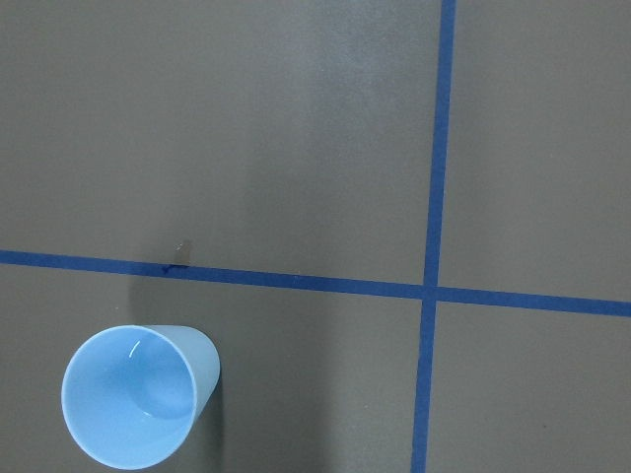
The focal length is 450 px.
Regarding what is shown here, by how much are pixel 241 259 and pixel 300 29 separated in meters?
0.175

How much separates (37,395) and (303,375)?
19.8cm

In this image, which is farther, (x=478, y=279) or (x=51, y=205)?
(x=51, y=205)

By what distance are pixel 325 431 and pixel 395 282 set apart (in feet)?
0.379

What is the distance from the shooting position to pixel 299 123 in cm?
33.1

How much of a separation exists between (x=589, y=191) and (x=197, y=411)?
293 mm

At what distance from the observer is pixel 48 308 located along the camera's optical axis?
13.30 inches

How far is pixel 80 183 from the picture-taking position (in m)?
0.340

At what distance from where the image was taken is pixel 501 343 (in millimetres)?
314

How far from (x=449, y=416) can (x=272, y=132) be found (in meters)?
0.236

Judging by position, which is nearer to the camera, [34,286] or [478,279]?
[478,279]

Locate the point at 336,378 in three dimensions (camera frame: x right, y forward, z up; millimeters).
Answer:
(15, 321, -102)

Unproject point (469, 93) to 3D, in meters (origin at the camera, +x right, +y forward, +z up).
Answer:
(0.110, 0.324, 0.101)

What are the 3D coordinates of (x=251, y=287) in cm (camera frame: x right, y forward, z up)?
(-4.6, 32.8, -3.8)

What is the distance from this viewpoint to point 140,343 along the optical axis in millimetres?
316

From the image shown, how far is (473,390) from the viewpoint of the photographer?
0.314 metres

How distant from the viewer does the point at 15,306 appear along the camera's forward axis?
1.115 ft

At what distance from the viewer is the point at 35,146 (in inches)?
13.56

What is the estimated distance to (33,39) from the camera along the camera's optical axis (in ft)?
1.144

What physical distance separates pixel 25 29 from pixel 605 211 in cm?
45.0

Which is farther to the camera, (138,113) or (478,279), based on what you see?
(138,113)
